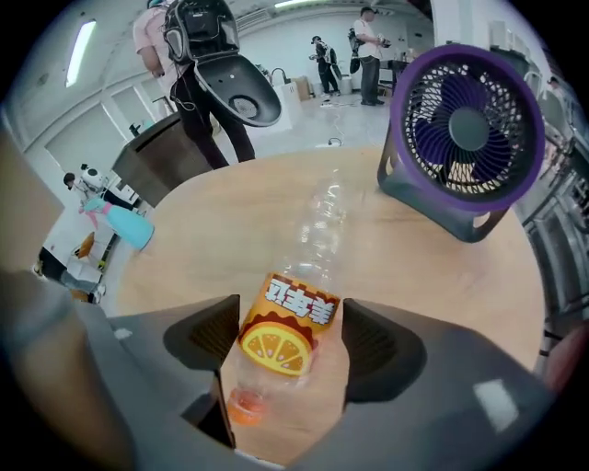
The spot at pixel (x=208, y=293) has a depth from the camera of 16.0 centimeters.
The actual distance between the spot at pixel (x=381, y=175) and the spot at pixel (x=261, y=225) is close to 18.2 centimeters.
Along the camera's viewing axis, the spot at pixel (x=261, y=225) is 20.0 centimeters out.
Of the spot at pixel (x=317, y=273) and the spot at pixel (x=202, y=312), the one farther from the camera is the spot at pixel (x=317, y=273).
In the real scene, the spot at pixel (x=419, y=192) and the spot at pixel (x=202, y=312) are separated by 21.2 centimeters, point to point.
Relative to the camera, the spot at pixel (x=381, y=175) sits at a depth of 16.0 centimeters.
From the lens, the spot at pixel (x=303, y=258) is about 15.8 centimeters away.
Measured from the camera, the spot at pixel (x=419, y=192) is 11.9 centimeters away.
